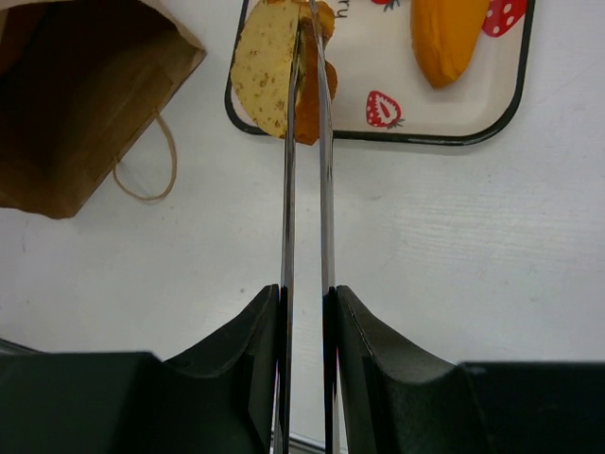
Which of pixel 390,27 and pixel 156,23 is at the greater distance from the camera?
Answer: It would be pixel 156,23.
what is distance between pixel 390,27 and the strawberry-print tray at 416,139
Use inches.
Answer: Best guess: 4.5 inches.
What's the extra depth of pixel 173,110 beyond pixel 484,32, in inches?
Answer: By about 4.1 inches.
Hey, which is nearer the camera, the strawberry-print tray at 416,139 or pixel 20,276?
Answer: The strawberry-print tray at 416,139 is closer.
